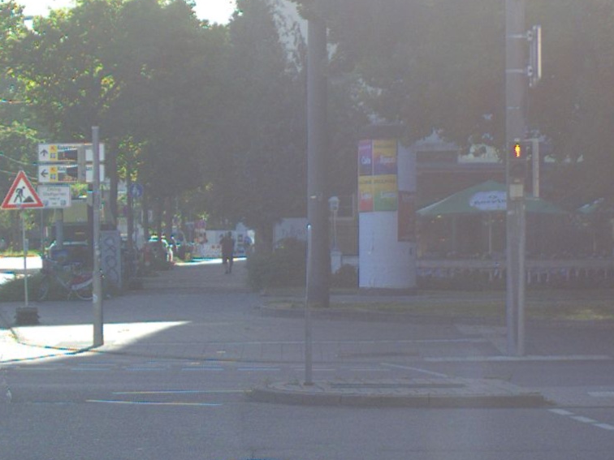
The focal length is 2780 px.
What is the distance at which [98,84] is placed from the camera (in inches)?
3011

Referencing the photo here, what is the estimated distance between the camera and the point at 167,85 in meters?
76.1

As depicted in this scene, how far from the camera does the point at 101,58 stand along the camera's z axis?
255 ft

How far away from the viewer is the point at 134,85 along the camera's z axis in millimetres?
79302

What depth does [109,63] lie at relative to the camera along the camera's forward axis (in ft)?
257
